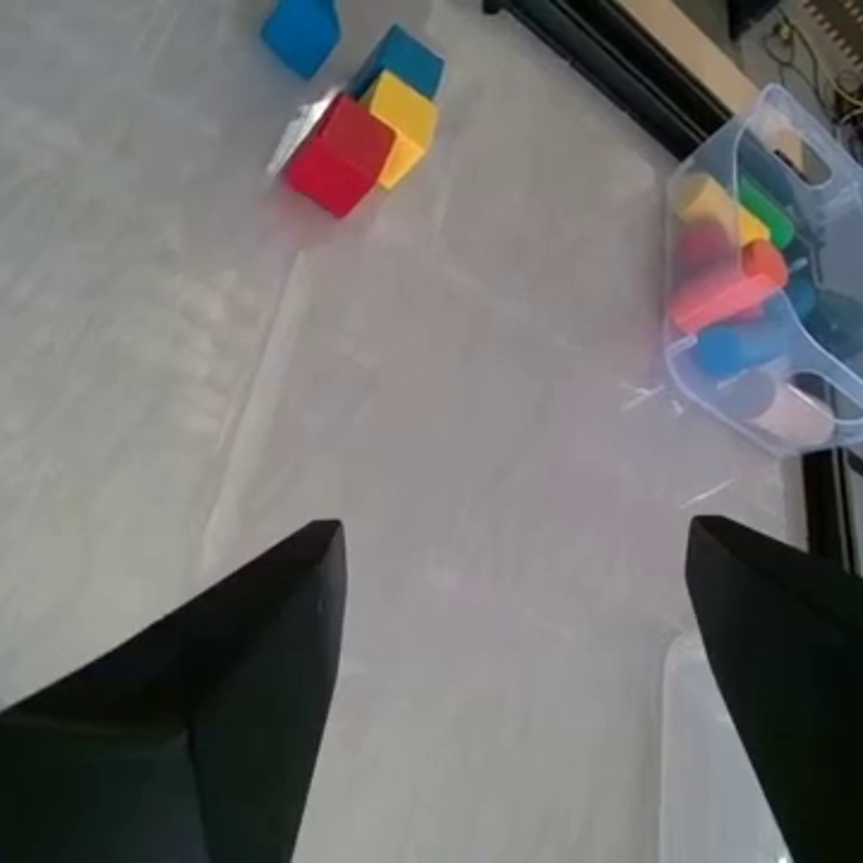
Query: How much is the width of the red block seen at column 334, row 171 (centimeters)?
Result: 3.0 cm
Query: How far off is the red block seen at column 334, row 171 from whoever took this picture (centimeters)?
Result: 30.8 cm
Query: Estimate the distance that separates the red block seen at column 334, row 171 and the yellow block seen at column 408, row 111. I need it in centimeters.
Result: 4.8 cm
